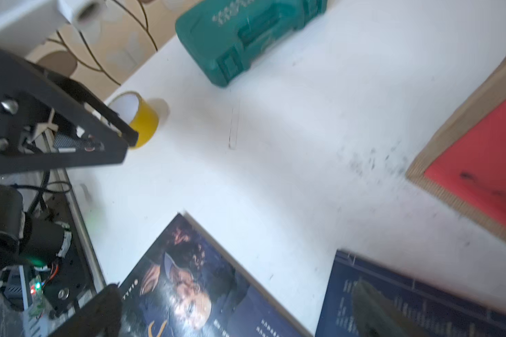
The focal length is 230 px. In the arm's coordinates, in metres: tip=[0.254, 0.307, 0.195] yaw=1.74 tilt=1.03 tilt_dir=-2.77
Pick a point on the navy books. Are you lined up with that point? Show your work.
Navy books: at (431, 321)
Going straight down, the gripper lands at: (287, 307)
Gap right in the picture ~ 0.120 m
Gap up in the picture ~ -0.009 m
Picture right, in the arm's axes = (cos(yaw), sin(yaw)) = (cos(1.74), sin(1.74)) = (-0.168, 0.986)
Picture up, in the arm's axes = (-sin(yaw), cos(yaw)) = (-0.986, -0.168)
Move = gap right * picture right + gap up * picture up = 0.120 * (-0.168, 0.986) + (-0.009) * (-0.986, -0.168) = (-0.011, 0.120) m
Goal = tip + move = (0.254, 0.307) + (-0.011, 0.120) = (0.243, 0.427) m
Length of the move = sqrt((-0.011)**2 + 0.120**2) = 0.121 m
Lined up (within 0.02 m)? 0.121 >= 0.02, so no
